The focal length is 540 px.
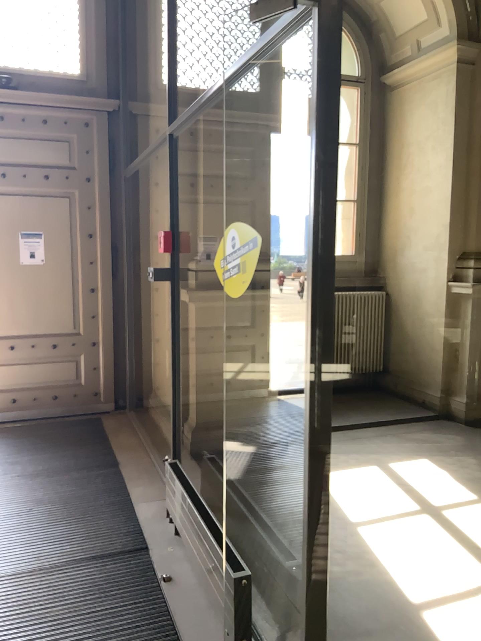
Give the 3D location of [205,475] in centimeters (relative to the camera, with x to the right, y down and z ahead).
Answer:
(-24, 113, 375)

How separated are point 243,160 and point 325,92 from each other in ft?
9.17

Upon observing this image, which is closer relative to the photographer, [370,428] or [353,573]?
[353,573]

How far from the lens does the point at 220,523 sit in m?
2.32

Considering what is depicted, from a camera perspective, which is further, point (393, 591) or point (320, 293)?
point (393, 591)

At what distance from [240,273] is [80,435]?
9.75 feet

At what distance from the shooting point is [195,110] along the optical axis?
105 inches

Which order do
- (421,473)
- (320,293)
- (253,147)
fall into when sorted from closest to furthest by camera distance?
(320,293)
(421,473)
(253,147)

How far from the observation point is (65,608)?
2.41 metres

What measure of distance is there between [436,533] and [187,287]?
2.39m

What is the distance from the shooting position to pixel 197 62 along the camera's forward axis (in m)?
4.14

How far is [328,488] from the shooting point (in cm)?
360

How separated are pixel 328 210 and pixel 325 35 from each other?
48cm

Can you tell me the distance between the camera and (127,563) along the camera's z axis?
8.98 ft

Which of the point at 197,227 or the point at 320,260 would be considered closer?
the point at 320,260

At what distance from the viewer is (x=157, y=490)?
3.52 m

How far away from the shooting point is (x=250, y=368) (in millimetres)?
4352

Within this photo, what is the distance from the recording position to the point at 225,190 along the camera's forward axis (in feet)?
13.9

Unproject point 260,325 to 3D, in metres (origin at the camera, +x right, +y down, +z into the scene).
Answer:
(0.17, 0.10, 4.33)

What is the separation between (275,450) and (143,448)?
1.08 meters

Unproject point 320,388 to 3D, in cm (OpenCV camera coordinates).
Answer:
(24, 22, 159)

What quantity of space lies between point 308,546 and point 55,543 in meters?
1.77

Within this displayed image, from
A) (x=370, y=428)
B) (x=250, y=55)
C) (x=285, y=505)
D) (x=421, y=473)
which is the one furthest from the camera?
(x=370, y=428)
